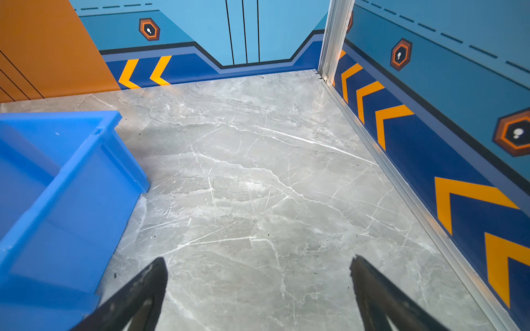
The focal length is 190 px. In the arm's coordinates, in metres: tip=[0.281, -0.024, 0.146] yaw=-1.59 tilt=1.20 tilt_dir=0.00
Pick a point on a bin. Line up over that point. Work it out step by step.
Bin: pixel (71, 186)
Spot straight below the gripper: (262, 302)
Gap right in the picture ≈ -0.172 m
Gap up in the picture ≈ 0.073 m
Picture right, in the arm's axes = (cos(yaw), sin(yaw)) = (cos(-1.59), sin(-1.59)) = (-0.019, -1.000)
Picture up, in the arm's axes = (-sin(yaw), cos(yaw)) = (1.000, -0.019)
Move = gap right * picture right + gap up * picture up = -0.172 * (-0.019, -1.000) + 0.073 * (1.000, -0.019) = (0.076, 0.171) m
New position = tip + move = (0.281, -0.024) + (0.076, 0.171) = (0.357, 0.147) m
Length of the move = sqrt(0.076^2 + 0.171^2) = 0.187 m
Lined up already (within 0.02 m)? 0.187 >= 0.02, so no
